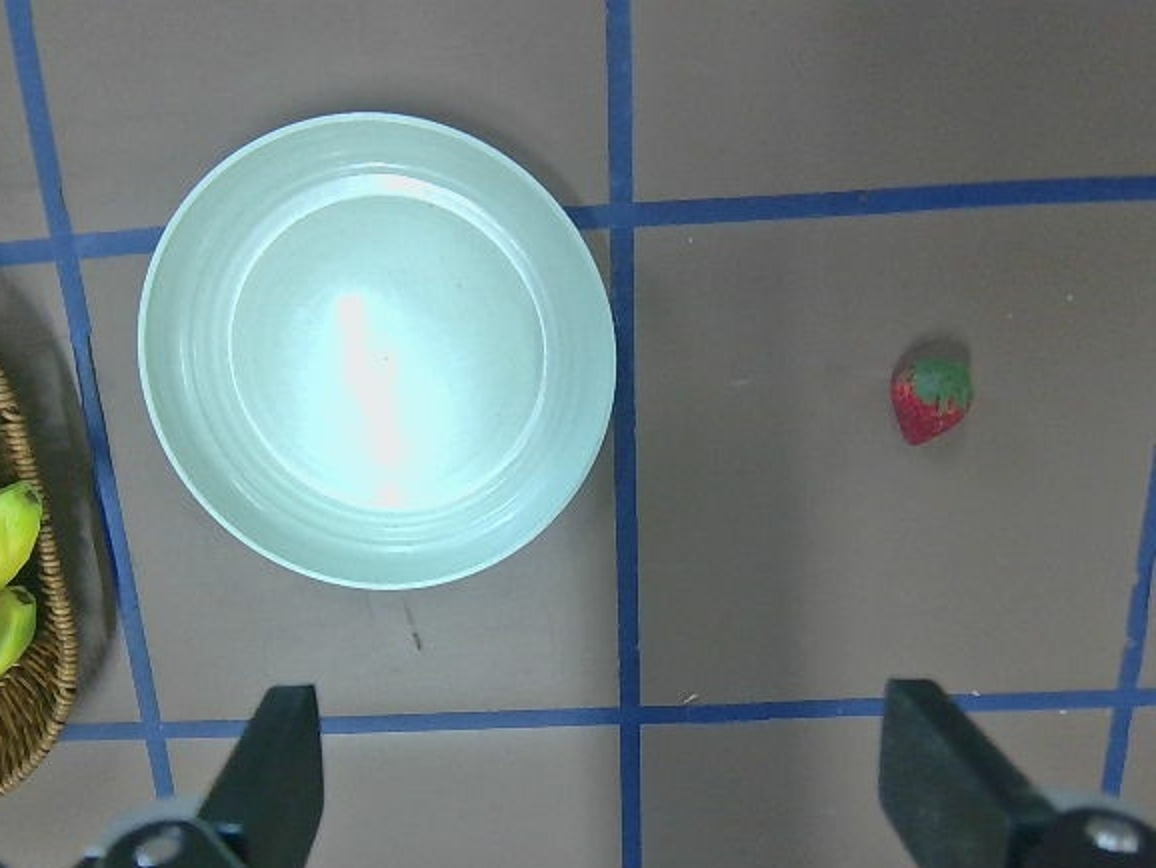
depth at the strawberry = 15.0 inches.
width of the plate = 7.6 inches.
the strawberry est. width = 1.3 inches.
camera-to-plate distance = 15.6 inches.
